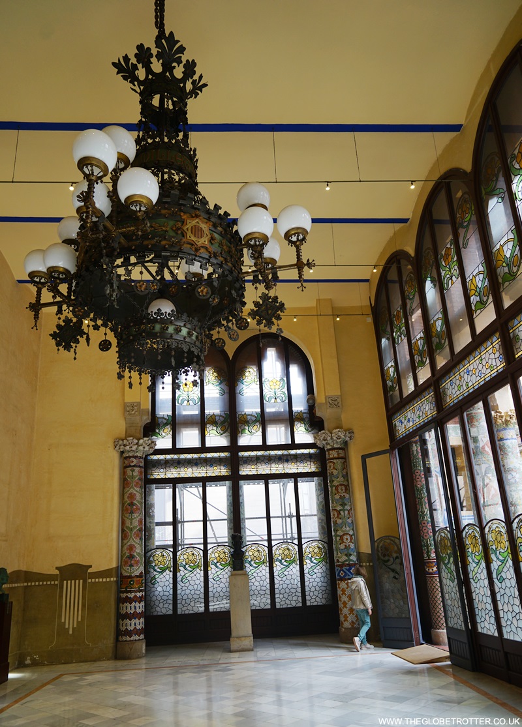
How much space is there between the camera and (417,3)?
5242 millimetres

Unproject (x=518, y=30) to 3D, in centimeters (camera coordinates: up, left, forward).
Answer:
(328, -254, 550)

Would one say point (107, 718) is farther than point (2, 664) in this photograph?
No

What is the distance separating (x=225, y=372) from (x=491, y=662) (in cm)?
685

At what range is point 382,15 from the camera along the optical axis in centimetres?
532

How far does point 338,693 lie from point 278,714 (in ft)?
3.33

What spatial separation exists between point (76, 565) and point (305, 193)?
282 inches

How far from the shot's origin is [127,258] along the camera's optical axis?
147 inches

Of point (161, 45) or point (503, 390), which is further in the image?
point (503, 390)

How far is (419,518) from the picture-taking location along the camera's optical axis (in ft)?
30.1

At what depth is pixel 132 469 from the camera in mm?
10141

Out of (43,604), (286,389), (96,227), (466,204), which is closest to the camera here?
(96,227)

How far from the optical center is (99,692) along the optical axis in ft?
22.3

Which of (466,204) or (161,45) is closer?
(161,45)

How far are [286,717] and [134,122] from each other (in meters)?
6.42

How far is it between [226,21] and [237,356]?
7.00 metres

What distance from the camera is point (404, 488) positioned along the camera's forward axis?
31.1 feet

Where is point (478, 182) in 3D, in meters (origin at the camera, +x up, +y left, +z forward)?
(2.14, -2.56, 6.57)

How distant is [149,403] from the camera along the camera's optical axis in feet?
34.8

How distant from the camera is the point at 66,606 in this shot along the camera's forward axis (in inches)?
369

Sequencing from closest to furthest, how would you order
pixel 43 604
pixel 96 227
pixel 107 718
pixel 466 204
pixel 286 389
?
1. pixel 96 227
2. pixel 107 718
3. pixel 466 204
4. pixel 43 604
5. pixel 286 389

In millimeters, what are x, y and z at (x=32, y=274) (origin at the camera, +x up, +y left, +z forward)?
(692, 1783, 4352)

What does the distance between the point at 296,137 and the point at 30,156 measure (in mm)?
3285
